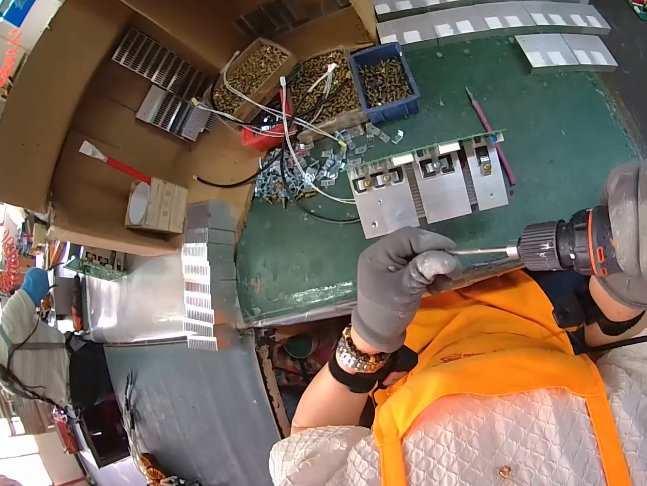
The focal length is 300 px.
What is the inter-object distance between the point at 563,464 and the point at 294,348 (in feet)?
2.422

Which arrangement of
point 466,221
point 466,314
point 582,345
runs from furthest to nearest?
point 466,314 > point 466,221 > point 582,345

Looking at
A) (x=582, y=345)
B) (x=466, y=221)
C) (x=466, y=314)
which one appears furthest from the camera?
(x=466, y=314)

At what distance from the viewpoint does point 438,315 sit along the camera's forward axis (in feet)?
1.785

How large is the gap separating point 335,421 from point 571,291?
1.030 ft

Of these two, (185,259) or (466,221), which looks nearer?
(466,221)

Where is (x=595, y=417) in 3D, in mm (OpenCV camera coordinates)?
(196, 135, 122)

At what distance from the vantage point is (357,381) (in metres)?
0.318

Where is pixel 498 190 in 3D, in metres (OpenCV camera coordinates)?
(0.202, -0.063, 0.302)

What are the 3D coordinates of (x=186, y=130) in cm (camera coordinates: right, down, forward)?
(-32.8, -25.6, 60.8)

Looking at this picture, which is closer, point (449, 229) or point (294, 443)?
point (294, 443)

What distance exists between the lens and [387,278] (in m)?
0.255

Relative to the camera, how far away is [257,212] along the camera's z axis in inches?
21.62

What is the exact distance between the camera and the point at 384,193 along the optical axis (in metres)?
0.347

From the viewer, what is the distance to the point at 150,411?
68.1cm

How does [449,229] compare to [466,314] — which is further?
[466,314]

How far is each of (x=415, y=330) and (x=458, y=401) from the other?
0.332 metres

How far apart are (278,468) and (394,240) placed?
0.293 metres

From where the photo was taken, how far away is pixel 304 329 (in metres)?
0.741

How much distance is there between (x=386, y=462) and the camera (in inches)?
7.53

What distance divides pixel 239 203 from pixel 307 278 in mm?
206

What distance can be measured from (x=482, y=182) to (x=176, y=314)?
0.678 m

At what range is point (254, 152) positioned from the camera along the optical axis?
1.832 ft
